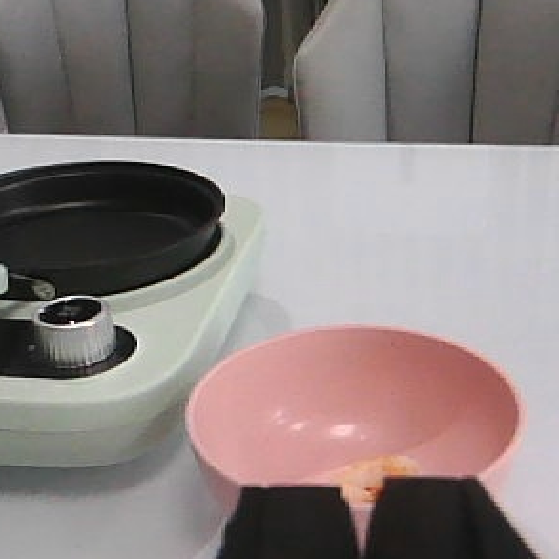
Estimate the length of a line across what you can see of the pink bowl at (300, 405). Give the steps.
Real size ~ 13.1 cm
Opposite edges: (188, 421), (519, 401)
Size in the image = sqrt((519 - 188)**2 + (421 - 401)**2) = 332 px
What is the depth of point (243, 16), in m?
1.658
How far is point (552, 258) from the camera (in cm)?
65.1
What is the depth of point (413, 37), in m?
1.310
